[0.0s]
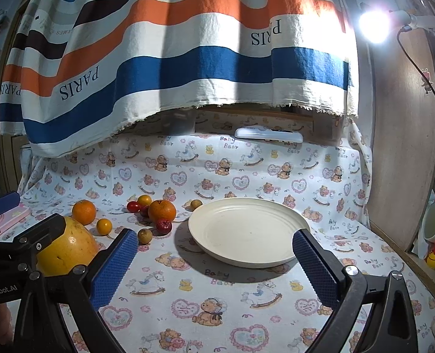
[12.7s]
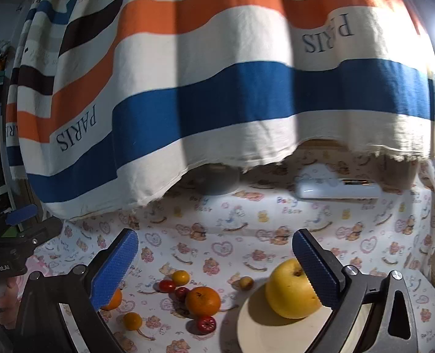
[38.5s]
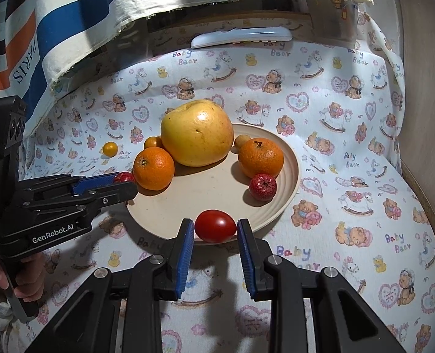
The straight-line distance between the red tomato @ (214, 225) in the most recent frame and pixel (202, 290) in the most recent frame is 6.0 centimetres.
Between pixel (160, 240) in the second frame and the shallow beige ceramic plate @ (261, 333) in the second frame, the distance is 23.6 centimetres.
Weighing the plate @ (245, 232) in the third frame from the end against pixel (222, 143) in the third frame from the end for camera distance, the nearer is the plate @ (245, 232) in the third frame from the end.
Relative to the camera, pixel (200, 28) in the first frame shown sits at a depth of 25.8 centimetres.
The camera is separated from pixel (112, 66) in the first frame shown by 28.1 centimetres.
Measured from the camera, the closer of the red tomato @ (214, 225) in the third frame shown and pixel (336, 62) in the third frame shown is the red tomato @ (214, 225) in the third frame shown.
